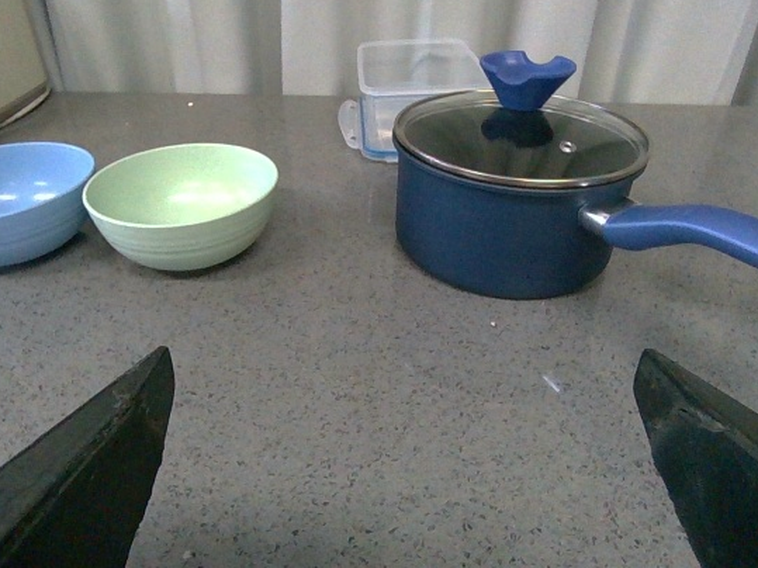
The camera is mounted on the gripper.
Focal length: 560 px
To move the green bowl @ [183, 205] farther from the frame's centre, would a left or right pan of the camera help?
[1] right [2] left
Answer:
[1]
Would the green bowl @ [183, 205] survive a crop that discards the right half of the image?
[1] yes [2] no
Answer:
[1]
